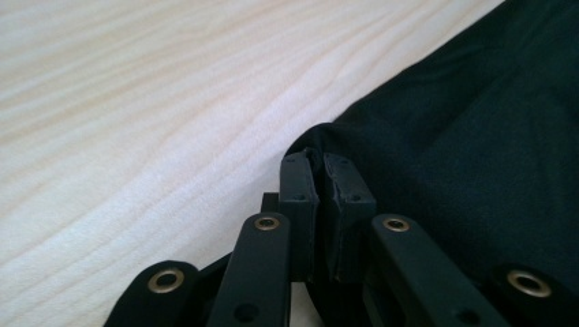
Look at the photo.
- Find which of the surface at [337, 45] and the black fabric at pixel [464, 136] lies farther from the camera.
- Between the surface at [337, 45] and the black fabric at pixel [464, 136], the object deeper in the scene is the surface at [337, 45].
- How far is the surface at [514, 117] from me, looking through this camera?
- From the viewpoint of this photo, the surface at [514, 117] is 15.3 cm away.
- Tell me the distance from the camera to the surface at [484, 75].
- The camera sees the surface at [484, 75] at a depth of 16.7 cm.
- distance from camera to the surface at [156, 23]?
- The camera sees the surface at [156, 23] at a depth of 16.3 cm.
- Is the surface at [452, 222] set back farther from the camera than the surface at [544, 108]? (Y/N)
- N
